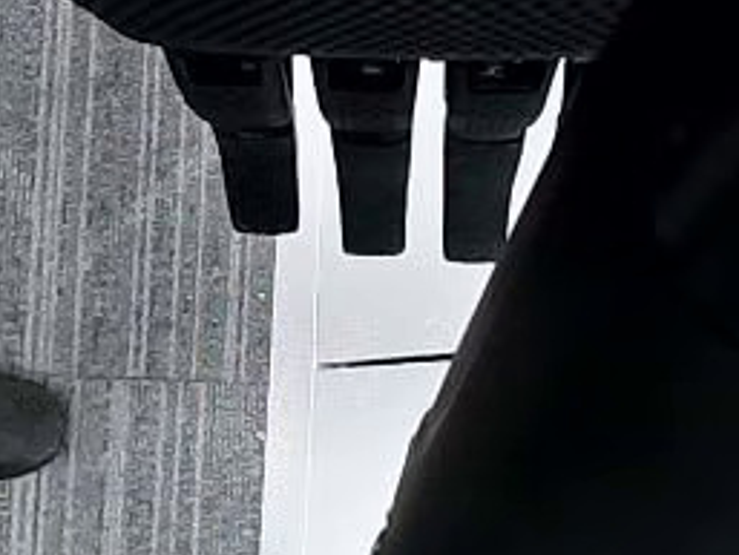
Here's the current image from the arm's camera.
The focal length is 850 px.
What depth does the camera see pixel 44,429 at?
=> Somewhere near 56.6 centimeters.
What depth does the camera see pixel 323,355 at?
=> Somewhere near 54.2 centimeters.
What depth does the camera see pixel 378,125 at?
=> Somewhere near 14.1 centimeters.
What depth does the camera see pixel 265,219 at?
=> Somewhere near 17.4 centimeters.
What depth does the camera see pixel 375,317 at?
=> Somewhere near 47.7 centimeters.
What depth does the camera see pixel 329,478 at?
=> Somewhere near 51.6 centimeters.
